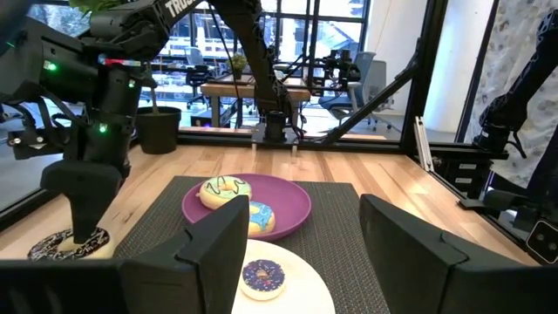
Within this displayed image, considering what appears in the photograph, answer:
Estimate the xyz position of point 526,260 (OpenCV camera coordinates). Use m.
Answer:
(0.330, 0.135, 0.376)

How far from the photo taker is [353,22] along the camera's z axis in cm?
372.8

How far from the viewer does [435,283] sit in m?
0.061

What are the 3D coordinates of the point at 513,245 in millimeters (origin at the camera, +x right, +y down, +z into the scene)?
(338, 125, 407)

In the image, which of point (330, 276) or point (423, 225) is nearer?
point (423, 225)

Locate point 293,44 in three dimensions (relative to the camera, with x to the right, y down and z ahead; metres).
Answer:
(0.159, -1.486, 3.640)

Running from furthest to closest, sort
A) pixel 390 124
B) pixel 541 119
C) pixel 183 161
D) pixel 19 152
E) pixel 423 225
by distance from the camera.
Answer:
pixel 390 124
pixel 541 119
pixel 183 161
pixel 19 152
pixel 423 225

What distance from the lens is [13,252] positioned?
34.1 cm

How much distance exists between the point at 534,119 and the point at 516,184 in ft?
1.807

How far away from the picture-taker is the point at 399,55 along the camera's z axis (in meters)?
3.826

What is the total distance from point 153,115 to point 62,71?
385mm

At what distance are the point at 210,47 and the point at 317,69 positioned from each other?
152.6 cm

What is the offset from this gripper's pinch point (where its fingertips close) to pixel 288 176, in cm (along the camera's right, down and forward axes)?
(0.5, 1.6, 48.9)

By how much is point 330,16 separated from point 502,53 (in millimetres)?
2071

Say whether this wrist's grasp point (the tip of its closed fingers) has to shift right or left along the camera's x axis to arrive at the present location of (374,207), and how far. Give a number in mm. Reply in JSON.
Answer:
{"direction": "right", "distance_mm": 20}

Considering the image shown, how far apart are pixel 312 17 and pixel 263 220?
12.168ft

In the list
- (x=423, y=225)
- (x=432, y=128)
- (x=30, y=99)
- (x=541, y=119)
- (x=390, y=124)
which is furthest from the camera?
(x=432, y=128)

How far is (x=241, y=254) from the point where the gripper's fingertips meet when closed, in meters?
0.030

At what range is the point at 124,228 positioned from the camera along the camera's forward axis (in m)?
0.400

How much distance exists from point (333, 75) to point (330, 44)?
1194mm

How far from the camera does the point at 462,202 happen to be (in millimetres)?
513

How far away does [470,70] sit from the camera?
123.17 inches

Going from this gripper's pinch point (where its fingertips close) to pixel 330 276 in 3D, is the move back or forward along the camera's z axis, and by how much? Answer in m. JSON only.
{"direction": "forward", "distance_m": 0.224}

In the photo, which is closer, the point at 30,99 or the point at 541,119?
the point at 30,99

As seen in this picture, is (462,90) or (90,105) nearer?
(90,105)

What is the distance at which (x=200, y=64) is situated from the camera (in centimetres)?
359.1

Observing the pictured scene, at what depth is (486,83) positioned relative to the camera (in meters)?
2.547
